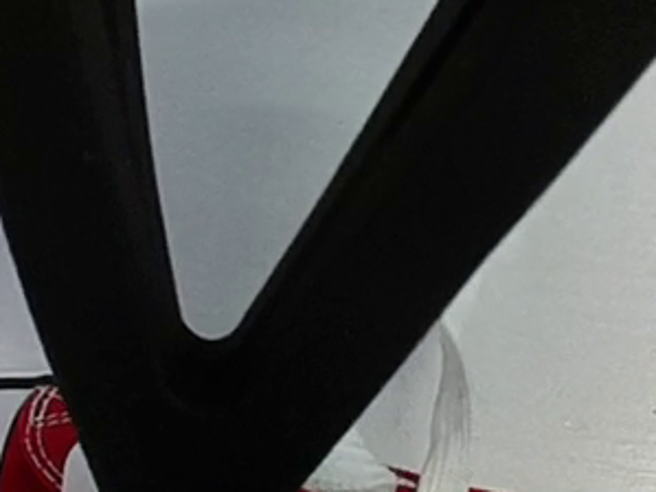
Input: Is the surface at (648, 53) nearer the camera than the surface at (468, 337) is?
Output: Yes.
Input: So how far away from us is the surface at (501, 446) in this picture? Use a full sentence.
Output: The surface at (501, 446) is at a depth of 16.6 cm.
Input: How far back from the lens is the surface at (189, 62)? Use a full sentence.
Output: The surface at (189, 62) appears at a camera distance of 23.6 cm.
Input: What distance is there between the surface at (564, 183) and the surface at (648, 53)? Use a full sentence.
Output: Taking depth into account, the surface at (564, 183) and the surface at (648, 53) are 15.0 cm apart.
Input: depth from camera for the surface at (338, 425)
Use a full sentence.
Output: The surface at (338, 425) has a depth from the camera of 6.3 cm.
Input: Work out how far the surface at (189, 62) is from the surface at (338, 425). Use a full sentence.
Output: The segment joining the surface at (189, 62) and the surface at (338, 425) has a length of 19.4 cm.
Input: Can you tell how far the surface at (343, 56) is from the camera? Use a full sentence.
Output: The distance from the camera to the surface at (343, 56) is 22.2 cm.
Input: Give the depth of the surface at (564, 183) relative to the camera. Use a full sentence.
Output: In camera coordinates, the surface at (564, 183) has a depth of 18.9 cm.
